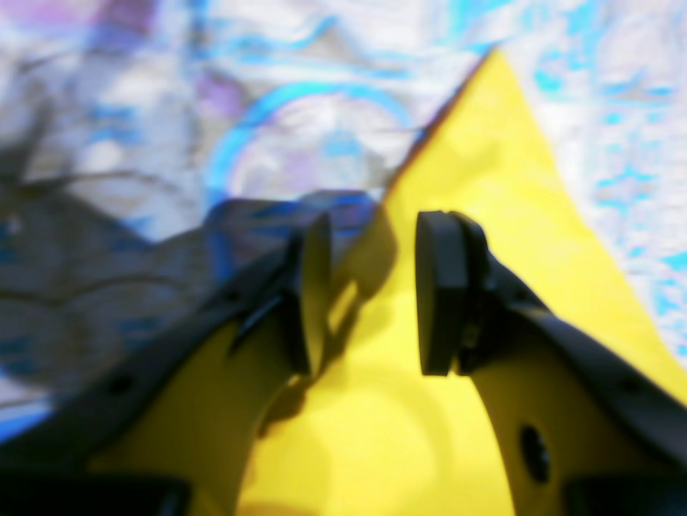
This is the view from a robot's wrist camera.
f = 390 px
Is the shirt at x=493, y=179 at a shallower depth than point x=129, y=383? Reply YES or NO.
NO.
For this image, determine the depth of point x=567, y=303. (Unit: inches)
7.6 inches.
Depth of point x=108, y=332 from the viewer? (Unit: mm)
112 millimeters.
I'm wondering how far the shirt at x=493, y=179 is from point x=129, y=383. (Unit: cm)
14.7 centimeters.
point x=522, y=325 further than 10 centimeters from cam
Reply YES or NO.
NO.
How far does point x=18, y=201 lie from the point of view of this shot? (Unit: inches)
4.0 inches.
